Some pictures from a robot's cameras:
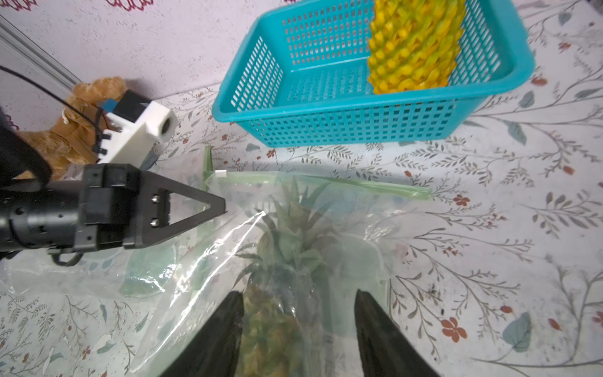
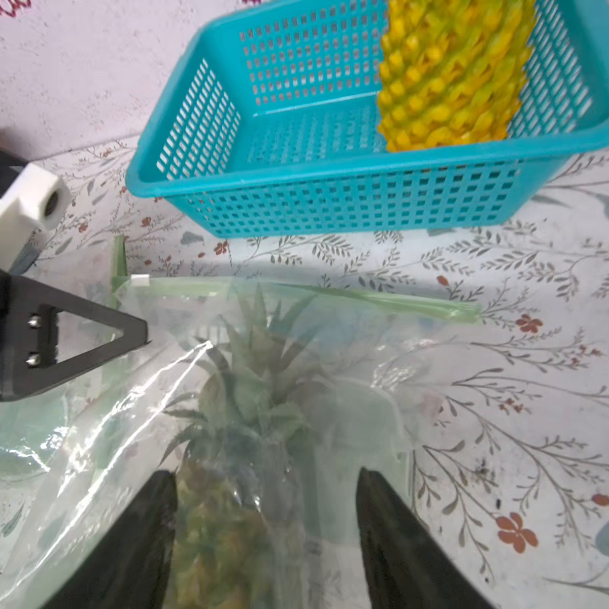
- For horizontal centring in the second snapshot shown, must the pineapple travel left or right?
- left
